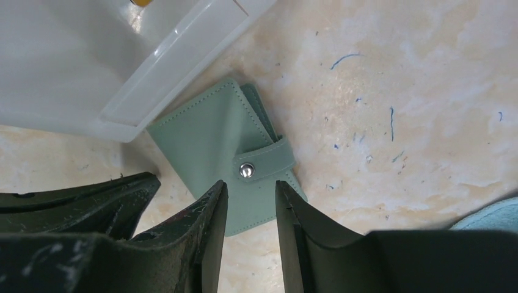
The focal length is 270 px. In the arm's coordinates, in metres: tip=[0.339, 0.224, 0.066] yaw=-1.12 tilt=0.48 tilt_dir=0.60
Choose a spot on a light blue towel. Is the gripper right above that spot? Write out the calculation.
Light blue towel: pixel (497, 217)
Where the gripper would land: (256, 163)
Gap right in the image ~ 0.179 m
Gap up in the image ~ -0.045 m
Image right, in the arm's axes = (cos(yaw), sin(yaw)) = (cos(-1.12), sin(-1.12)) = (0.436, -0.900)
Image up, in the arm's axes = (-sin(yaw), cos(yaw)) = (0.900, 0.436)
Move = gap right * image right + gap up * image up = 0.179 * (0.436, -0.900) + (-0.045) * (0.900, 0.436) = (0.038, -0.181) m
New position = tip + move = (0.339, 0.224) + (0.038, -0.181) = (0.377, 0.043) m
Distance to move = sqrt(0.038**2 + (-0.181)**2) = 0.185 m
Lined up (within 0.02 m)? 0.185 >= 0.02, so no
